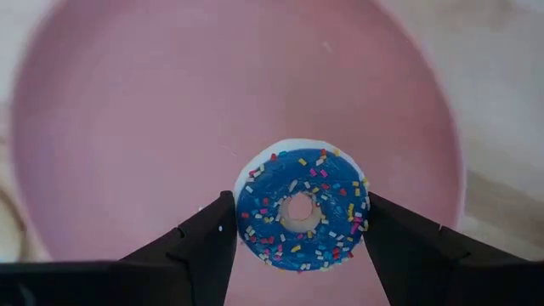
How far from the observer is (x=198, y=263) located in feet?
0.212

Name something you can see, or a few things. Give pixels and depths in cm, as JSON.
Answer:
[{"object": "pink plate", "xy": [170, 101], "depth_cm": 12.7}, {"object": "blue sprinkled donut", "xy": [303, 212], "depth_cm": 10.2}]

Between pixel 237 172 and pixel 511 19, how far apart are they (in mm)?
127

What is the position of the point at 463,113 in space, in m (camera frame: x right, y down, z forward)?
(0.081, -0.018, 0.117)

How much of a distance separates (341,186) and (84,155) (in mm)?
124

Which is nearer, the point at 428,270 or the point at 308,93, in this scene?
the point at 428,270

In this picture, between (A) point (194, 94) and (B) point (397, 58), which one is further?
(A) point (194, 94)

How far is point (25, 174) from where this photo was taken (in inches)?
5.11

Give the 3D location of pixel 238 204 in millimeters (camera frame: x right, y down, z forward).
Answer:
(-12, 16, 94)

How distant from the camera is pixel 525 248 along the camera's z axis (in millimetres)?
130

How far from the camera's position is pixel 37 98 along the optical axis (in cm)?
12.3

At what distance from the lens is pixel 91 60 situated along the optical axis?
0.395 ft

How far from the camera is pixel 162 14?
0.112m

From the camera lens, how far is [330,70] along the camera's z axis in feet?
0.357

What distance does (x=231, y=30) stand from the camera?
4.48 inches

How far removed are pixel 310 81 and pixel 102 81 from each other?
0.308ft

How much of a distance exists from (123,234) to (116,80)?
81mm
